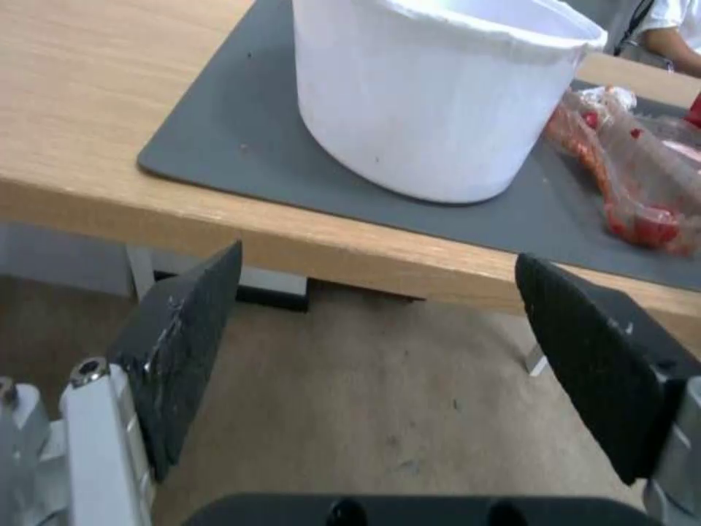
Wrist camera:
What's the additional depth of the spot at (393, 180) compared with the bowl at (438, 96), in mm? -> 41
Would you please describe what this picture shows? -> A gripper with two dark fingers is in front of a wooden table that holds a white container and a clear plastic bag with red items on a grey mat.
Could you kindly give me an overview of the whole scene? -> The camera looks past two dark gripper fingers toward a light wooden table with a grey mat on it. A white tub and a clear plastic bag with red contents sit on the mat, while part of a person's arm is visible in the upper right background. A plain brownish floor can be seen below the table.
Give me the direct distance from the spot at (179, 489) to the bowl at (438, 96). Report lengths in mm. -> 853
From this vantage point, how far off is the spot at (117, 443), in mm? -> 63
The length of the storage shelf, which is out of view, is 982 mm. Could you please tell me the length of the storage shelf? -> The storage shelf is 982 mm long.
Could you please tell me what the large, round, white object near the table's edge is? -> A white plastic container
